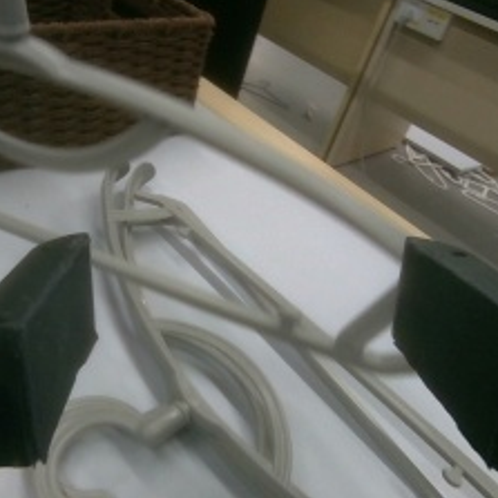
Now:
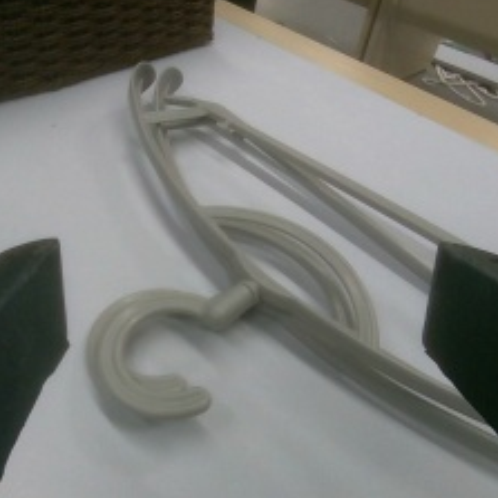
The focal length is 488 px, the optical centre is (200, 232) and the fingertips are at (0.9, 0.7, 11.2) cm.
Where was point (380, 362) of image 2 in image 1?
[288, 497]
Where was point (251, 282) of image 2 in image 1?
[183, 404]
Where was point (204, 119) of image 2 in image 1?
[168, 220]
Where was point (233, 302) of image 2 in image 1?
[165, 422]
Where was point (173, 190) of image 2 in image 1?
[127, 296]
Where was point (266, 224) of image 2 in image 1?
[209, 343]
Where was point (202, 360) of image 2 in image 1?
[131, 476]
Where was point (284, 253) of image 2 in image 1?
[222, 371]
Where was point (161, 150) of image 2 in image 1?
[123, 248]
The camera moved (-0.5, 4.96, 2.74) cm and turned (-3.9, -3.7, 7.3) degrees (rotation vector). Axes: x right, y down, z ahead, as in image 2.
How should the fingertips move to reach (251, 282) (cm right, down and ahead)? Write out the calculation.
Same point in image 1: (183, 404)
Lens distortion: small
With the camera's turn undone = (183, 404) rotated by (3.9, 3.7, -7.3) degrees = (234, 366)
Disparity in y = 366 − 282 = 84 px
Pixels from centre = 366 − 232 = 134 px
Depth = (focal length × move down − pixels from centre × move ahead) ÷ disparity = (488 × 4.96 − 134 × 2.74) ÷ 84 = (2420.48 − 367.16) ÷ 84 = 2053.32 ÷ 84 = 24.4 cm
Right of the camera = (x − centre x) × depth ÷ focal length = (251 − 200) × 24.4 ÷ 488 = 2.5 cm
Down from the camera = (y − centre y) × depth ÷ focal length = (282 − 232) × 24.4 ÷ 488 = 2.5 cm
Offset = (right, down, depth) − fingertips = (2.5, 2.5, 24.4) − (0.9, 0.7, 11.2) = (1.6, 1.8, 13.2) cm
Would the fingertips close on that exact spot? no
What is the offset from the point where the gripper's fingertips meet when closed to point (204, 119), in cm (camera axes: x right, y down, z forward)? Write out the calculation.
Same point in image 1: (168, 220)
Lens distortion: small
With the camera's turn undone = (168, 220) rotated by (3.9, 3.7, -7.3) degrees = (196, 189)
Disparity in y = 189 − 119 = 70 px
Pixels from centre = 189 − 232 = -43 px
Depth = (focal length × move down − pixels from centre × move ahead) ÷ disparity = (488 × 4.96 − (-43) × 2.74) ÷ 70 = (2420.48 − (-117.82)) ÷ 70 = 2538.3 ÷ 70 = 36.3 cm
Right of the camera = (x − centre x) × depth ÷ focal length = (204 − 200) × 36.3 ÷ 488 = 0.3 cm
Down from the camera = (y − centre y) × depth ÷ focal length = (119 − 232) × 36.3 ÷ 488 = -8.4 cm
Offset = (right, down, depth) − fingertips = (0.3, -8.4, 36.3) − (0.9, 0.7, 11.2) = (-0.6, -9.1, 25.1) cm
Would the fingertips close on that exact spot? no
